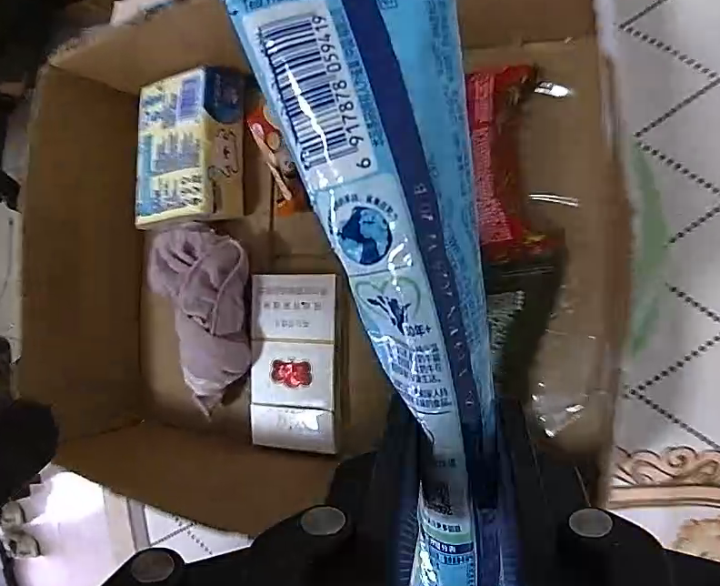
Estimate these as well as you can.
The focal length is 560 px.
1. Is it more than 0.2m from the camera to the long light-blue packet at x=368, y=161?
No.
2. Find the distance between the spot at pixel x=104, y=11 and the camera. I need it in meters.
1.466m.
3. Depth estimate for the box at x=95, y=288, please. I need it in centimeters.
37.0cm.
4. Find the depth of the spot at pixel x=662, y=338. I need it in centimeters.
26.2cm.
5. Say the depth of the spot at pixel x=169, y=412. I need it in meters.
0.395m.
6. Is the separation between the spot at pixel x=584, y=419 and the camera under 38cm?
Yes.
